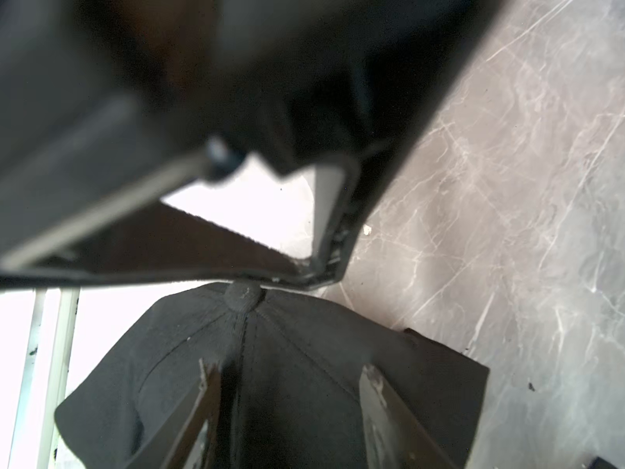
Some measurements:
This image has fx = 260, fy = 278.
### How far away from the viewer does the surface at x=279, y=208 sit?
7.3 inches

### How far away from the viewer does the surface at x=247, y=387 sit?
3.9 inches

### How far away from the viewer does the surface at x=82, y=305 sit?
6.6 inches

### How far away from the viewer does the surface at x=433, y=186 sit?
7.7 inches

### How far away from the viewer does the surface at x=454, y=448 sit?
4.1 inches

